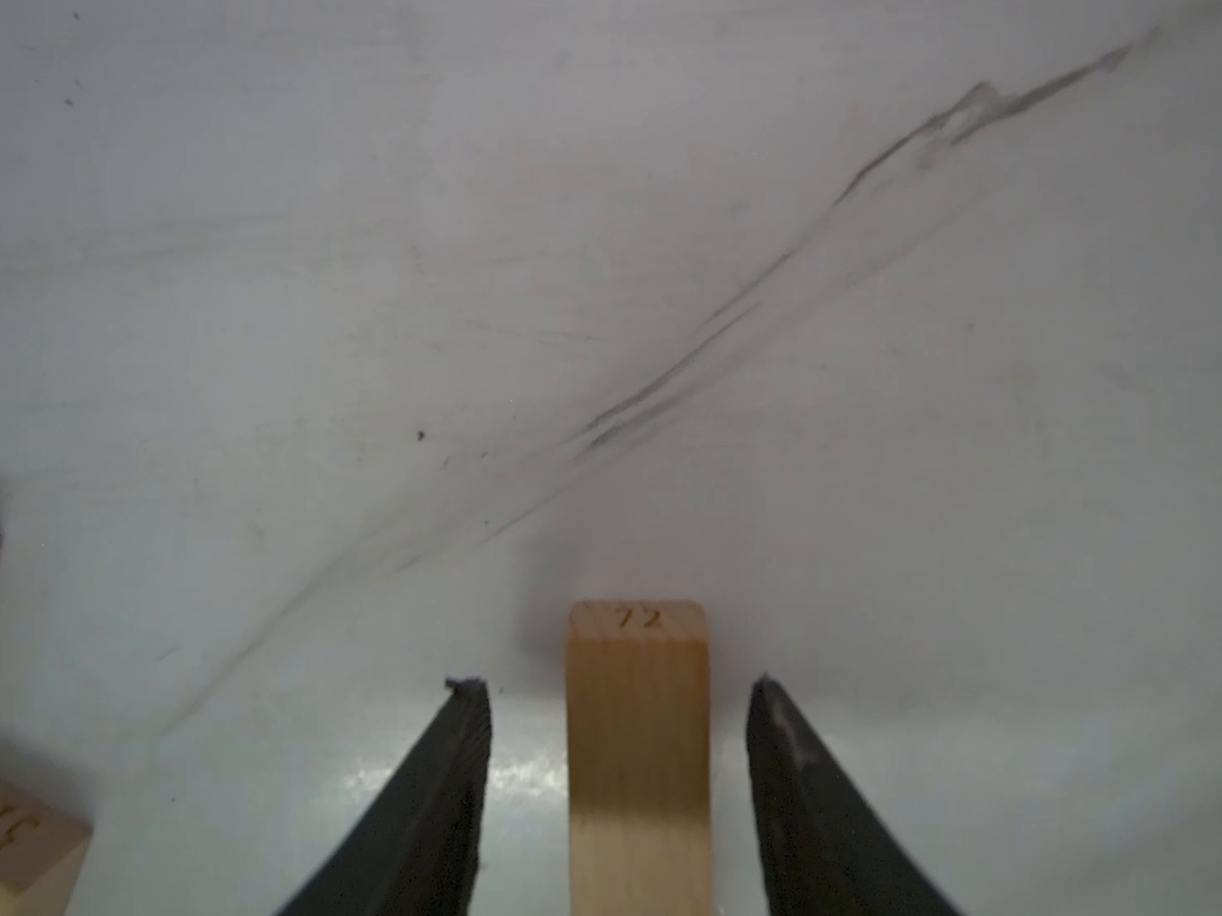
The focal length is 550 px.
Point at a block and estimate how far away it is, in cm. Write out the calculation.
Location: (637, 650)
Endpoints: (568, 759), (708, 757)
Size in the image = sqrt((708 - 568)^2 + (759 - 757)^2) = 140 px
Real size ≈ 2.4 cm
Distance from the camera = focal length * real size / size in the image = 550 * 2.4 / 140 = 9.4 cm
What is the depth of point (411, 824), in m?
0.06
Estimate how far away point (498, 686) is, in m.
0.11
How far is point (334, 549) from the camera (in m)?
0.11
